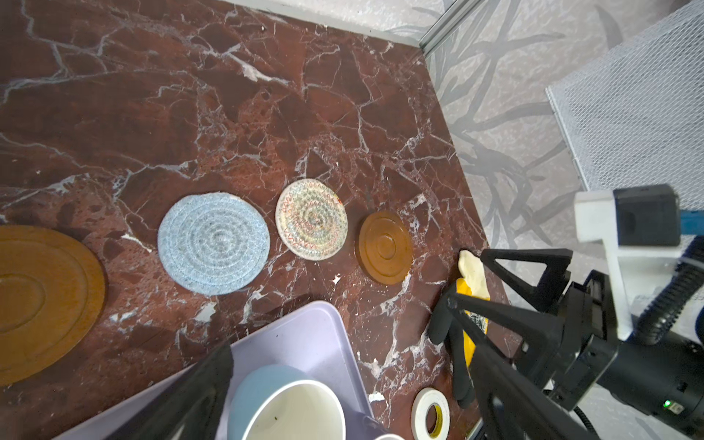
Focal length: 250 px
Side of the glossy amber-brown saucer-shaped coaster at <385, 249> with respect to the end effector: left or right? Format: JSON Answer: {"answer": "right"}
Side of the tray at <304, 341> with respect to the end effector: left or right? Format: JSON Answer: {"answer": "left"}
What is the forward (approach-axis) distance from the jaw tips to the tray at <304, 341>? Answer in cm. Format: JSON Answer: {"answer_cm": 14.5}
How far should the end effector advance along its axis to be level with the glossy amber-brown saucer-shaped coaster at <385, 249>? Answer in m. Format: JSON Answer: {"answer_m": 0.269}
